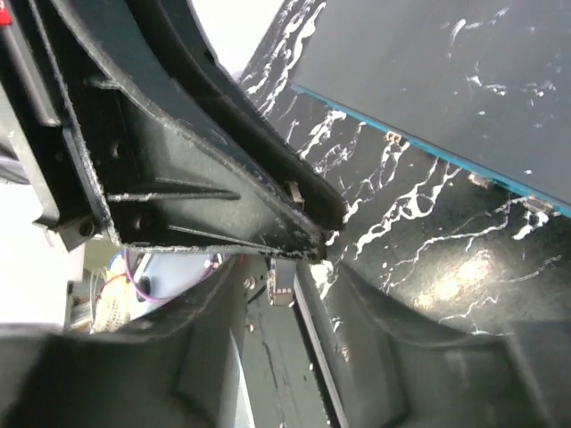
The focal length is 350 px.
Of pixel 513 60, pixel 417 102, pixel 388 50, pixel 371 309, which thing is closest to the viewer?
pixel 371 309

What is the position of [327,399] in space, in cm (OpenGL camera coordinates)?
(3.5, -16.6, -31.7)

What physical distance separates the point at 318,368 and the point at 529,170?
249 mm

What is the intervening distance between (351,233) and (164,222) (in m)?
0.217

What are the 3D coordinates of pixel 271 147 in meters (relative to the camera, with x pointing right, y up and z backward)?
(-0.006, 0.026, -0.131)

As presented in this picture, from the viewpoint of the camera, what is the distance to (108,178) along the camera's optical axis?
0.121m

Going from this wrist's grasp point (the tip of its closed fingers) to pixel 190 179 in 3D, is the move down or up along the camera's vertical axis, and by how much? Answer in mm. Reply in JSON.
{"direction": "up", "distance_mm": 33}

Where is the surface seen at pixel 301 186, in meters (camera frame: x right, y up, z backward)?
(0.005, 0.012, -0.134)

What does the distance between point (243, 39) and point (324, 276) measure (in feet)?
1.422

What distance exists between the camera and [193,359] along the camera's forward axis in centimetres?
6.4

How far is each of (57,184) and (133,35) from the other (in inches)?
2.24

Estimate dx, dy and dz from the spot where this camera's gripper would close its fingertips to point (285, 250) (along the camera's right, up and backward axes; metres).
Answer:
(0.000, 0.008, 0.025)

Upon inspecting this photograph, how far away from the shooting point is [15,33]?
9.5cm

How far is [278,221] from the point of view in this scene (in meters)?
0.119

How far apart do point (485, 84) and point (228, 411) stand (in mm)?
214

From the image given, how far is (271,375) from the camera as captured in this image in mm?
382

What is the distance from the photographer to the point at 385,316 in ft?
0.267

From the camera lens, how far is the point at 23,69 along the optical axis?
0.333 ft

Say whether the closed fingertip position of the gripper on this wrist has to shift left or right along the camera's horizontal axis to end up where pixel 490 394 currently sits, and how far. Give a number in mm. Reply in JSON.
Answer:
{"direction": "right", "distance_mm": 22}

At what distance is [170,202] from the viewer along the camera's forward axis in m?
0.131

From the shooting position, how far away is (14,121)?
0.107 meters

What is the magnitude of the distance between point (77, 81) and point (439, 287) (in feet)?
0.803

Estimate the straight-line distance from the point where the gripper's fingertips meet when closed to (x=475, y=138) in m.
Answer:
0.139

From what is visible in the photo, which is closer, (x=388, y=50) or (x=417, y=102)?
(x=417, y=102)

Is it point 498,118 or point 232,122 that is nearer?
point 232,122

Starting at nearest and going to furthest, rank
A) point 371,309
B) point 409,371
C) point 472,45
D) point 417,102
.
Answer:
point 409,371 < point 371,309 < point 472,45 < point 417,102

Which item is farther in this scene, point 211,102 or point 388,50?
point 388,50
